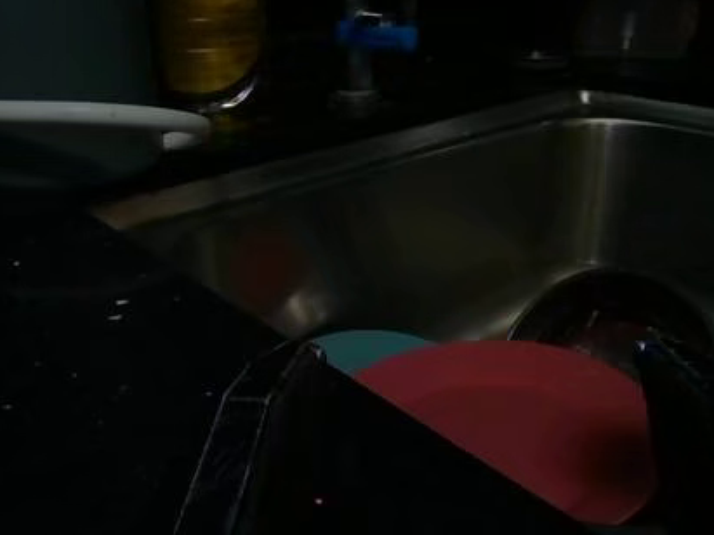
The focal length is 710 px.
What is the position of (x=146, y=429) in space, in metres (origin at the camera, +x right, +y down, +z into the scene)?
(-0.057, 0.044, 0.197)

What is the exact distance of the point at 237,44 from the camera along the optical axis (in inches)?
20.07

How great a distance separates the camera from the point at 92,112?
36.2 cm

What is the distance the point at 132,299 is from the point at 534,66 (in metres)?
0.554

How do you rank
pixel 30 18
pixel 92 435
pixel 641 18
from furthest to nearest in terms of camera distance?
pixel 641 18, pixel 30 18, pixel 92 435

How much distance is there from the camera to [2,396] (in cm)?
21.7

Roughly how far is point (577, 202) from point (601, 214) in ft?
0.090

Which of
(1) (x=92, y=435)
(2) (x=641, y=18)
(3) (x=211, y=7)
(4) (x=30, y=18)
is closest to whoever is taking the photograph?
(1) (x=92, y=435)

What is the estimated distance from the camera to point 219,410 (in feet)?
0.272

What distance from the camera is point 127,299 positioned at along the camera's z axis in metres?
0.281

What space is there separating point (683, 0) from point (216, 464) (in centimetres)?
82.9

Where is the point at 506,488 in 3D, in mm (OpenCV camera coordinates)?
(36, 53, 166)

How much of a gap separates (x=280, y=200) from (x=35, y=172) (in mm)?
149

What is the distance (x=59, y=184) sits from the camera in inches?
15.85

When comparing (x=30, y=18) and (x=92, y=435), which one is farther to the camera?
(x=30, y=18)

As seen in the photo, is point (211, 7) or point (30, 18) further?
point (211, 7)

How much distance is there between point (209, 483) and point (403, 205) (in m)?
0.484

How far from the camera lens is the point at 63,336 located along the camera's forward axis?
25.3 centimetres

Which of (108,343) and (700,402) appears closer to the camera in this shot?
(700,402)

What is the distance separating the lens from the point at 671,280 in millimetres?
639

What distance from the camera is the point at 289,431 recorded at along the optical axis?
0.284 ft

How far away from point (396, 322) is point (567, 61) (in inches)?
14.48

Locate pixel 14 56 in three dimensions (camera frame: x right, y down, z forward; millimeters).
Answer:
(-170, -105, 371)
